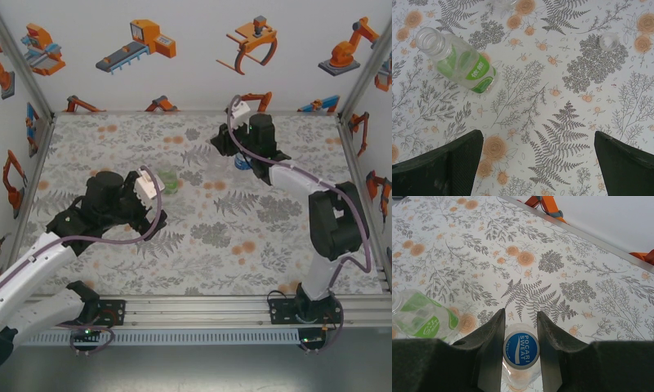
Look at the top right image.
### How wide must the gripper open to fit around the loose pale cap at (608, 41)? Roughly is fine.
About 34 millimetres

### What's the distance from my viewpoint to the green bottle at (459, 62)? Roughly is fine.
About 243 millimetres

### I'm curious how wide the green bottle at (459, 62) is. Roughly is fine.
About 56 millimetres

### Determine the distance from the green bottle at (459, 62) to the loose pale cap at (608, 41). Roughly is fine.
About 264 millimetres

